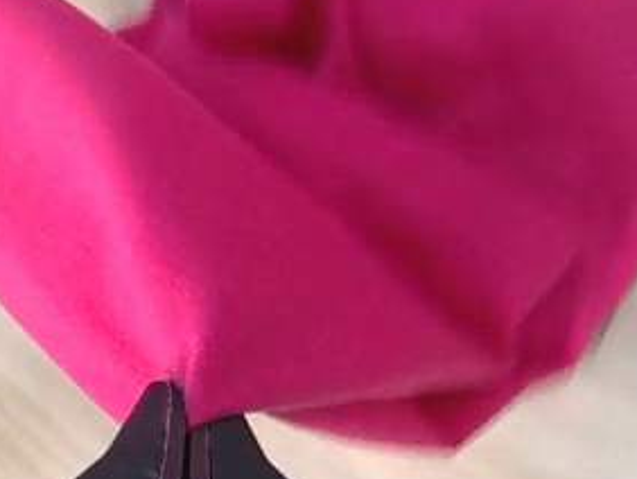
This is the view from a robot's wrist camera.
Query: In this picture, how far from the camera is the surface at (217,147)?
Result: roughly 17.2 centimetres
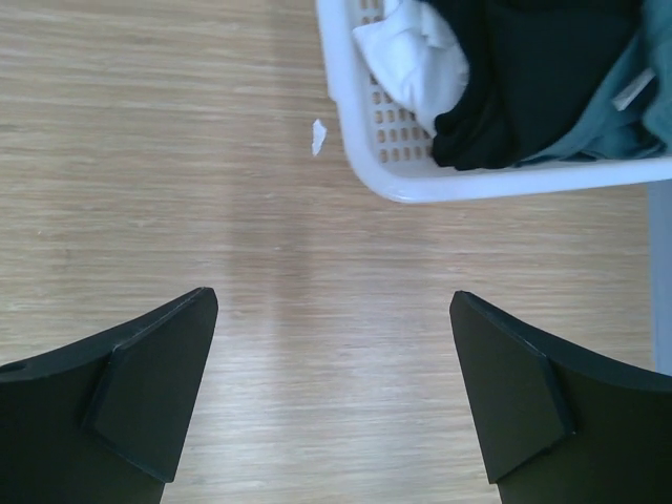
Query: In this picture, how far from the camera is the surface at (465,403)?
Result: roughly 33.5 centimetres
